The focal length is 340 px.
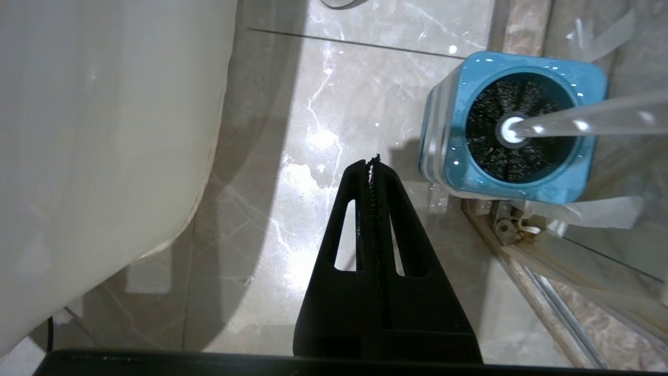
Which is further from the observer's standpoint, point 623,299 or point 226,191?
point 226,191

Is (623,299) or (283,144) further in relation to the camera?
(283,144)

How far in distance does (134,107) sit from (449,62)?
35.0 centimetres

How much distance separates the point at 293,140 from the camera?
0.436 metres

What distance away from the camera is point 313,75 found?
425 mm

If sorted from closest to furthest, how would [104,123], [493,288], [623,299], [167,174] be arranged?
[623,299] → [104,123] → [167,174] → [493,288]

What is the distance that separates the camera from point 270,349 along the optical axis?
0.486 m

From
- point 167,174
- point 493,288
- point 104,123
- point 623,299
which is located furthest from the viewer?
point 493,288

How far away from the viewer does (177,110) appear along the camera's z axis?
344 millimetres

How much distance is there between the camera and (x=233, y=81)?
43.3cm

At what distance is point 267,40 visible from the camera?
1.390 ft

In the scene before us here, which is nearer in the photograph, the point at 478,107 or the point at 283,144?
the point at 478,107

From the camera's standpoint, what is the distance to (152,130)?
1.031 ft

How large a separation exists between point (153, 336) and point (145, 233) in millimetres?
221

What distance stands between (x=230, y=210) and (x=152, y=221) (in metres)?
0.106

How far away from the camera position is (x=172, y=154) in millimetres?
356

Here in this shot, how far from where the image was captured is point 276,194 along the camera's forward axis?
1.464ft

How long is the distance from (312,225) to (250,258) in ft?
0.324

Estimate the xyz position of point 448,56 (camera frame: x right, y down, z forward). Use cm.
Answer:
(13.8, -16.3, 41.3)

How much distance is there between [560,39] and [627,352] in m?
0.368

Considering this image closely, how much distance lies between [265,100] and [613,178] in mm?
364

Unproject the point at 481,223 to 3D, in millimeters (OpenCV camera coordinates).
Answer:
(171, 40, 394)

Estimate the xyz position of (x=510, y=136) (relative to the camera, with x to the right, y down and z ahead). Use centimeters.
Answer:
(12.7, -3.8, 24.4)
